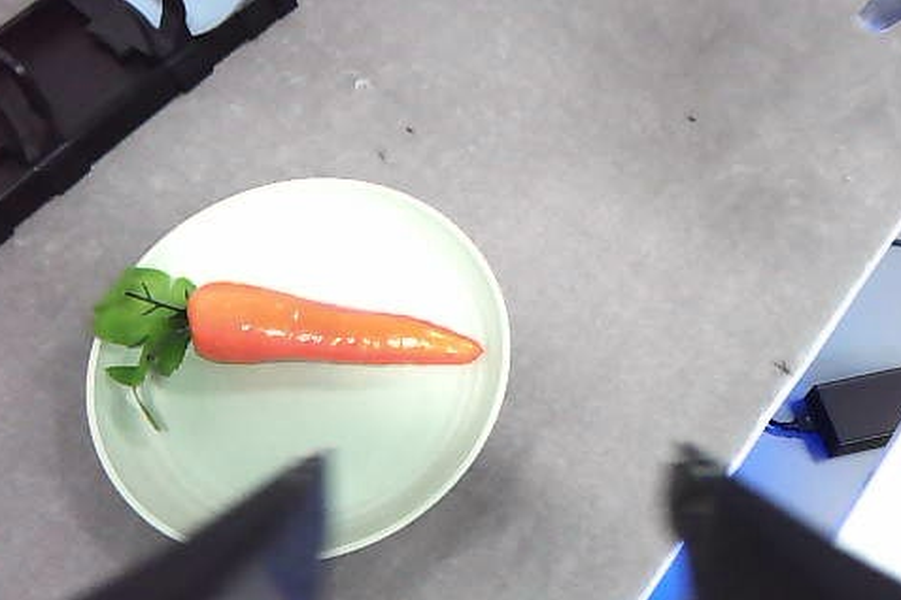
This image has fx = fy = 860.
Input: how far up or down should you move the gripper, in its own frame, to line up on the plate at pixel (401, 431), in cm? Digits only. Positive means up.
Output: -13.2
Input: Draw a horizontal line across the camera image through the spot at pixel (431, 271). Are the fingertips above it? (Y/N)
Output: N.
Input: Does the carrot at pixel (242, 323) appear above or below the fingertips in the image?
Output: Above.
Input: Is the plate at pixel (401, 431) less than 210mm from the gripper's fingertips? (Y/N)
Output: N.
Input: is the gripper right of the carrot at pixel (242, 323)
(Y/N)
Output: Y.
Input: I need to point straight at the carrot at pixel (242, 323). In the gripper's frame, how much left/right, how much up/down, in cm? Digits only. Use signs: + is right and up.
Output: (-12.2, -8.1)
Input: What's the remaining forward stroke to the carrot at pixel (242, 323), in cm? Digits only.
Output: 26.2
